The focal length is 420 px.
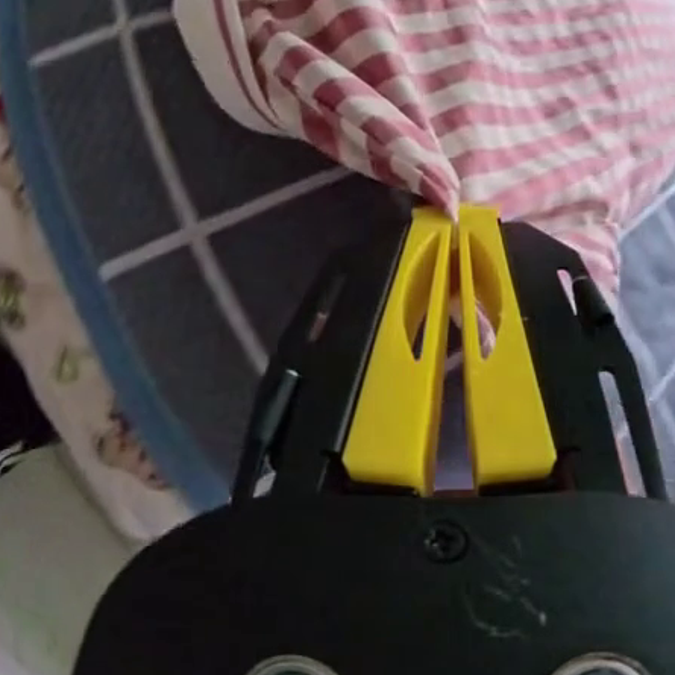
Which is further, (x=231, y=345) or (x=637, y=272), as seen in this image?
(x=637, y=272)

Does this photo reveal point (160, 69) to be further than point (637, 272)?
No

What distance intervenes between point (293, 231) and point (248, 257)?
0.036m

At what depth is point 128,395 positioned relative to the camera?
272mm

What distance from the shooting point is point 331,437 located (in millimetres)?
74

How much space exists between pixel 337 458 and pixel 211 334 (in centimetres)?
22.5

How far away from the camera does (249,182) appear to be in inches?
11.22

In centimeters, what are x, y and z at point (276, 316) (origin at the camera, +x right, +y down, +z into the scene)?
(-4.0, -1.3, 29.1)

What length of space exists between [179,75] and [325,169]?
0.130 meters

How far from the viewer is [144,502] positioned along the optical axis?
0.278 m

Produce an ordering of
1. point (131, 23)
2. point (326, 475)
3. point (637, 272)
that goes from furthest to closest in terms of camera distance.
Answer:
point (637, 272), point (131, 23), point (326, 475)

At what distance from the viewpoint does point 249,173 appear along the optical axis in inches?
11.20

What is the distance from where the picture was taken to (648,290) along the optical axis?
362mm

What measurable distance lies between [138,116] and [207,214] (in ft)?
0.285

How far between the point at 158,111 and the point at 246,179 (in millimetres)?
82

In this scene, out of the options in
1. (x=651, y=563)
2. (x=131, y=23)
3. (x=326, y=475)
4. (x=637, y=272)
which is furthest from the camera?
(x=637, y=272)

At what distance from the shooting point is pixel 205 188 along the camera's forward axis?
27.8 centimetres

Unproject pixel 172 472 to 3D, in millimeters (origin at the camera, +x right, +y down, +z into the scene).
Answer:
(-111, 91, 281)

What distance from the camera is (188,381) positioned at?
28.0 cm

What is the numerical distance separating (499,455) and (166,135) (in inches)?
11.55

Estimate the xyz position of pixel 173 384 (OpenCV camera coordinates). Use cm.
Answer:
(-10.6, 3.3, 27.8)

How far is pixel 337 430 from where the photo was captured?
7.4 centimetres

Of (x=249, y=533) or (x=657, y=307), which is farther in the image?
(x=657, y=307)
